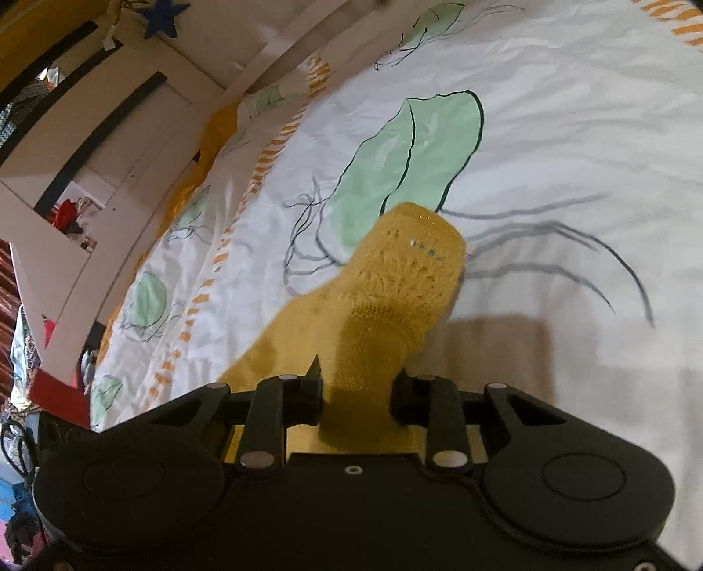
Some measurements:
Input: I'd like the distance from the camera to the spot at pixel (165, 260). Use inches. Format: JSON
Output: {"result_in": 25.8}
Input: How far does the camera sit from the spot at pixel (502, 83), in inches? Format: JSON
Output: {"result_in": 10.1}
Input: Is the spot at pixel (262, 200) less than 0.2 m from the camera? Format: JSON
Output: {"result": false}
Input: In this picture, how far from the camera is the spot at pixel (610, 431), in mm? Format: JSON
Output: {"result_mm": 90}
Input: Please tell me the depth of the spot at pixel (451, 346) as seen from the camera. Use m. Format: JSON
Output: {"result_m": 0.168}
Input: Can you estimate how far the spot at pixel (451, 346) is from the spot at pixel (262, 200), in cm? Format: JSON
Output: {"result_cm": 48.2}
